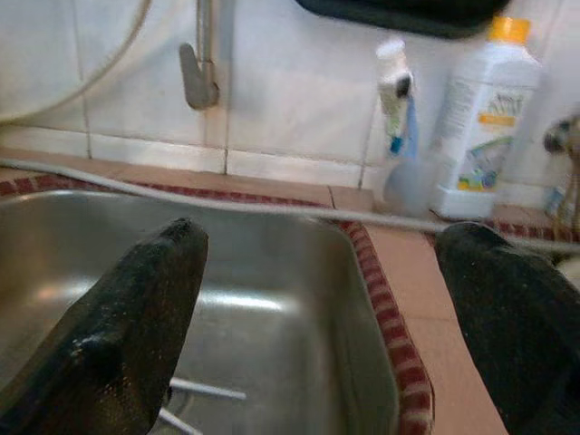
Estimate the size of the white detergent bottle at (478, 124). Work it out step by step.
Physical size ≈ 23.3 cm
Opposite edges: (444, 217), (517, 19)
Apparent size = √((517 − 444)² + (217 − 19)²) = 211 px
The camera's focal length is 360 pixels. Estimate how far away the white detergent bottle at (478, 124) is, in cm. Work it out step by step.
Distance from the camera = focal length × physical size / apparent size = 360 × 23.3 / 211 = 39.8 cm
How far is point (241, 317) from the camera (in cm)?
47.9
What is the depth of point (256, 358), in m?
0.429
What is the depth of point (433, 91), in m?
0.476
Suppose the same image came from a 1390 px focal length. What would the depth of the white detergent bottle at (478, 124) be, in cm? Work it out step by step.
Distance from the camera = focal length × physical size / apparent size = 1390 × 23.3 / 211 = 153.5 cm
